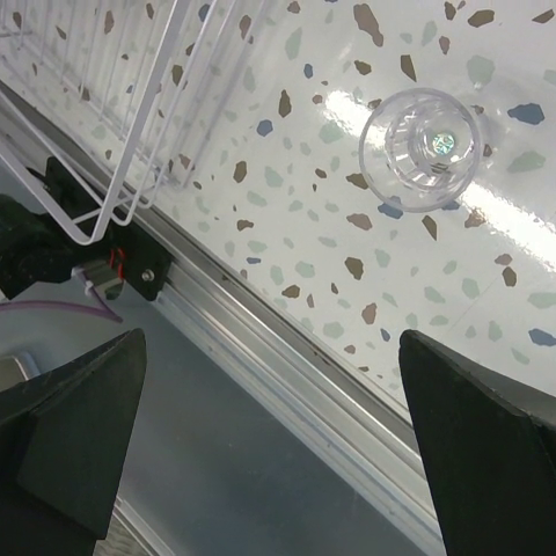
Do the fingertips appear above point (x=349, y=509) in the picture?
Yes.
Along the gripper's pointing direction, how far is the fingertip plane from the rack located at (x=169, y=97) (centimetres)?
30.6 centimetres or so.
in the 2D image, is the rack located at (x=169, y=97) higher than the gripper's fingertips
Yes.
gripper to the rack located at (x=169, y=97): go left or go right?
From what I can see, left.
